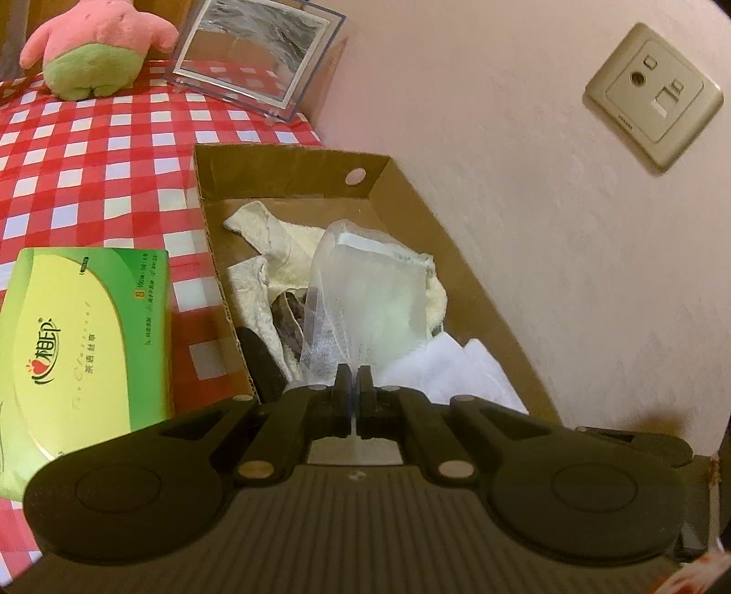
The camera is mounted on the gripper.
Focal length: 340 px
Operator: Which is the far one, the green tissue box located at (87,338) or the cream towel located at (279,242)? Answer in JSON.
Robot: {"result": "cream towel"}
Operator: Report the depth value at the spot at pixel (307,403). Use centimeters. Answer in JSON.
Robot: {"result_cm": 9.2}
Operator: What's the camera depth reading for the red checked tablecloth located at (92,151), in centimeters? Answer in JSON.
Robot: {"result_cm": 26.0}
